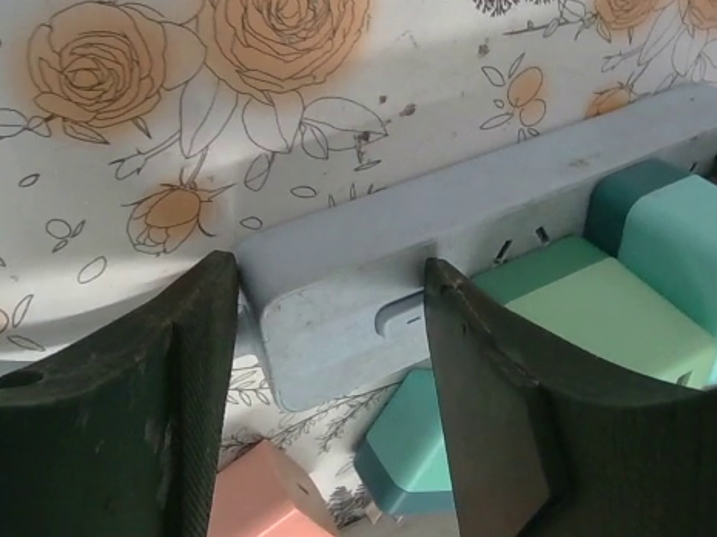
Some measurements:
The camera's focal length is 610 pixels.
left/right shift for the grey socket strip at pixel (454, 213) ... right 3.1 centimetres
